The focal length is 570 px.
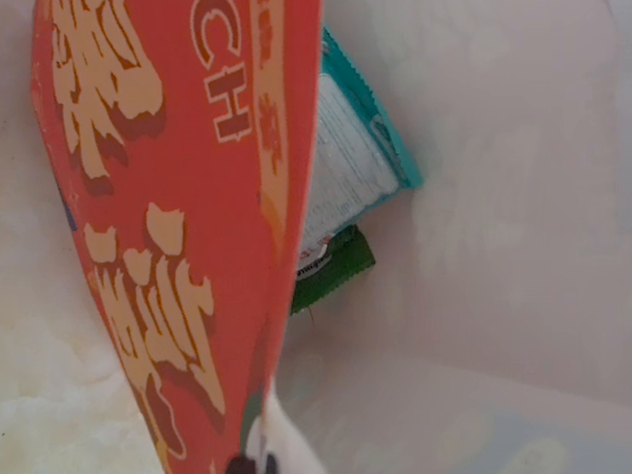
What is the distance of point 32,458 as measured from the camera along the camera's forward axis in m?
0.283

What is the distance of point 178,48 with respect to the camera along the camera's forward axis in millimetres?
92

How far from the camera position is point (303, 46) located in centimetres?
6.7

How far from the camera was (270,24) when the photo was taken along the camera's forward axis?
71 millimetres

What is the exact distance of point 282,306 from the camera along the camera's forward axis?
7.8cm

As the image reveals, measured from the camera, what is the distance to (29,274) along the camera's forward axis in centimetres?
28.3

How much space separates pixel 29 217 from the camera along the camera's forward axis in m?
0.283
